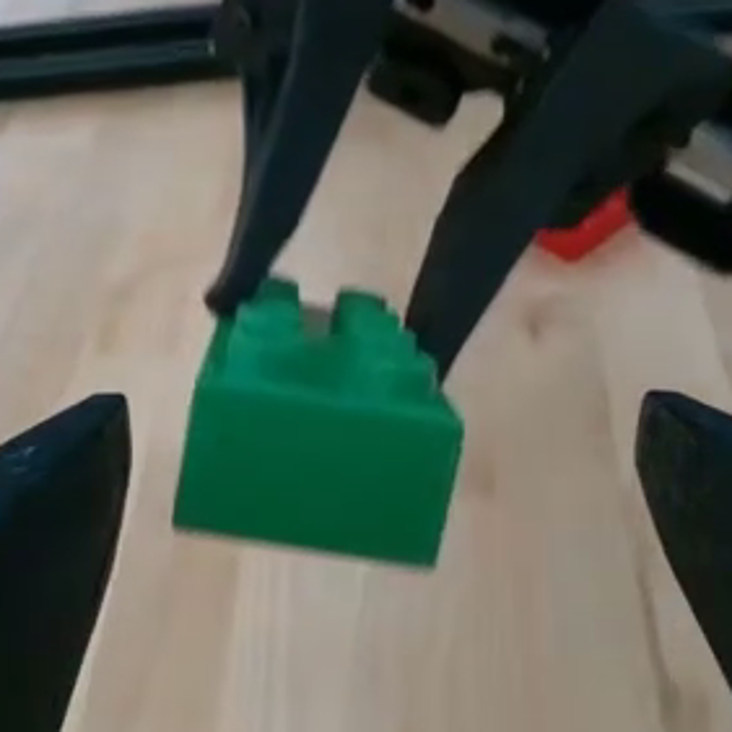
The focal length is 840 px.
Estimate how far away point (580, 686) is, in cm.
26.5
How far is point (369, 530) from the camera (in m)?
0.106
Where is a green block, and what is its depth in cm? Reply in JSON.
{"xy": [325, 421], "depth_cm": 10.4}
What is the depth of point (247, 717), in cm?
27.5
